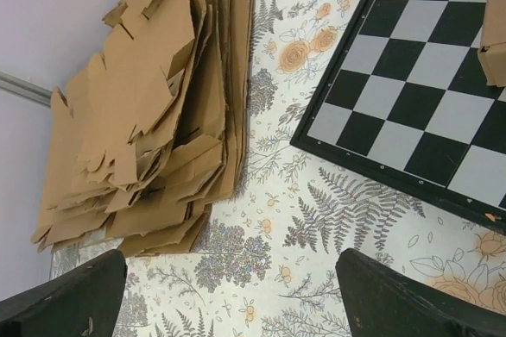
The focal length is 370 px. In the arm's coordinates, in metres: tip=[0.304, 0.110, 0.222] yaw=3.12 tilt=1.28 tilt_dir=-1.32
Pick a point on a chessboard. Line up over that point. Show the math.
Chessboard: pixel (475, 146)
Spot straight below the gripper: (414, 289)
Error right in the image ≈ 0.064 m
Error up in the image ≈ 0.098 m
Image right, in the arm's axes = (cos(yaw), sin(yaw)) = (cos(3.12), sin(3.12)) = (-1.000, 0.022)
Image up, in the arm's axes = (-sin(yaw), cos(yaw)) = (-0.022, -1.000)
Move = error right * image right + error up * image up = 0.064 * (-1.000, 0.022) + 0.098 * (-0.022, -1.000) = (-0.066, -0.097) m
New position = tip + move = (0.304, 0.110) + (-0.066, -0.097) = (0.238, 0.013) m
Length of the move = sqrt((-0.066)^2 + (-0.097)^2) = 0.117 m
Lined up to begin with (within 0.02 m)? 0.117 >= 0.02, so no
